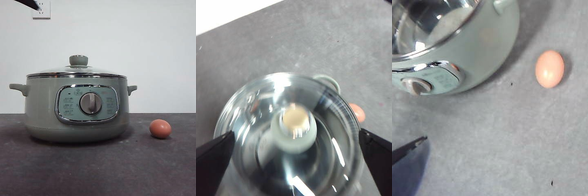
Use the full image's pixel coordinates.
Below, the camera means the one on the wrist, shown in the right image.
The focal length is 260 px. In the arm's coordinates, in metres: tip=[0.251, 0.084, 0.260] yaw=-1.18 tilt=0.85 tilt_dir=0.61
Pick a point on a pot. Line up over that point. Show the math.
Pot: pixel (451, 46)
Going straight down, the gripper lands at: (567, 191)
Gap right in the picture ≈ -0.120 m
Gap up in the picture ≈ 0.155 m
Picture right, in the arm's axes = (cos(yaw), sin(yaw)) = (cos(-1.18), sin(-1.18)) = (0.381, -0.925)
Picture up, in the arm's axes = (-sin(yaw), cos(yaw)) = (0.925, 0.381)
Move = gap right * picture right + gap up * picture up = -0.120 * (0.381, -0.925) + 0.155 * (0.925, 0.381) = (0.098, 0.170) m
New position = tip + move = (0.251, 0.084) + (0.098, 0.170) = (0.349, 0.254) m
Length of the move = sqrt(0.098^2 + 0.170^2) = 0.196 m
Lined up before the move (within 0.02 m)? 0.196 >= 0.02, so no
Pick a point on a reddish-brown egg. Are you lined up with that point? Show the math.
Reddish-brown egg: pixel (549, 68)
Going straight down, the gripper lands at: (567, 191)
Gap right in the picture ≈ -0.013 m
Gap up in the picture ≈ 0.161 m
Picture right, in the arm's axes = (cos(yaw), sin(yaw)) = (cos(-1.18), sin(-1.18)) = (0.381, -0.925)
Picture up, in the arm's axes = (-sin(yaw), cos(yaw)) = (0.925, 0.381)
Move = gap right * picture right + gap up * picture up = -0.013 * (0.381, -0.925) + 0.161 * (0.925, 0.381) = (0.144, 0.073) m
New position = tip + move = (0.251, 0.084) + (0.144, 0.073) = (0.395, 0.157) m
Length of the move = sqrt(0.144^2 + 0.073^2) = 0.161 m
Lined up (within 0.02 m)? 0.161 >= 0.02, so no
